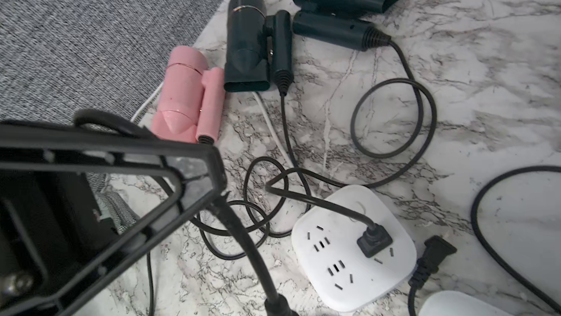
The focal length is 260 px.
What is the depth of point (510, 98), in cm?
26.3
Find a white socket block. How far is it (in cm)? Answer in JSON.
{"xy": [349, 278], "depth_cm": 23.7}
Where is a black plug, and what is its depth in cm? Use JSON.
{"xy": [438, 250], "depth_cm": 22.2}
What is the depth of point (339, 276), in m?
0.241
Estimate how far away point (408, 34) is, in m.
0.337
